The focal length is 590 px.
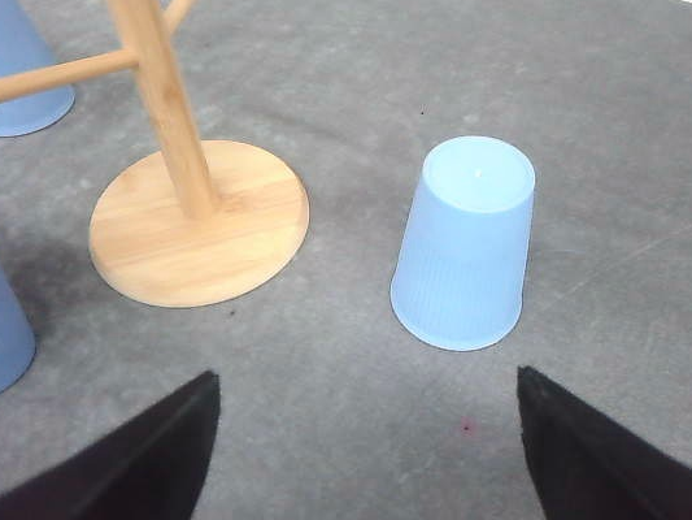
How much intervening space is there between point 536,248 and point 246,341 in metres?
0.203

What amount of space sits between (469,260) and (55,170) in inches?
13.17

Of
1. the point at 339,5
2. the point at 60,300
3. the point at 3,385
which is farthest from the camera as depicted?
the point at 339,5

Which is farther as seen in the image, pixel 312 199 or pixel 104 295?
pixel 312 199

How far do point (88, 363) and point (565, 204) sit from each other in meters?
0.334

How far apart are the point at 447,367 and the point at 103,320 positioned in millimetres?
214

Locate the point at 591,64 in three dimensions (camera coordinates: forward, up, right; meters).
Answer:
(0.528, 0.179, 0.224)

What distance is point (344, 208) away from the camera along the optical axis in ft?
1.397

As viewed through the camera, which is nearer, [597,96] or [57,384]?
[57,384]

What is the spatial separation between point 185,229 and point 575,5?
0.458m

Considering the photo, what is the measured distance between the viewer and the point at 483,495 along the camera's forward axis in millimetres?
300

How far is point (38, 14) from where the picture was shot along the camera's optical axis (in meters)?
0.603

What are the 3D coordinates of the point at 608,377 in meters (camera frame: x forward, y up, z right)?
(0.337, -0.068, 0.152)

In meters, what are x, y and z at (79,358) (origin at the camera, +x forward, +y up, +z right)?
(0.357, -0.058, -0.157)

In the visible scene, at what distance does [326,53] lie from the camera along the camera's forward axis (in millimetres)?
549

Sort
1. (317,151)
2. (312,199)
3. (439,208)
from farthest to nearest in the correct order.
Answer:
(317,151), (312,199), (439,208)

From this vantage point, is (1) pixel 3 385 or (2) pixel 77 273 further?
(2) pixel 77 273

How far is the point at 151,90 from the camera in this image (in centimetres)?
32.5

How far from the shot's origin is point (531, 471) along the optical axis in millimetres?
115

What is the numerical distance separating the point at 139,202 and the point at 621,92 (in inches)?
15.97

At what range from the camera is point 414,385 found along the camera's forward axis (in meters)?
0.339

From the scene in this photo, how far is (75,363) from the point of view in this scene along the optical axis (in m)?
0.355

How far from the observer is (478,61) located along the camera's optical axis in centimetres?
53.5
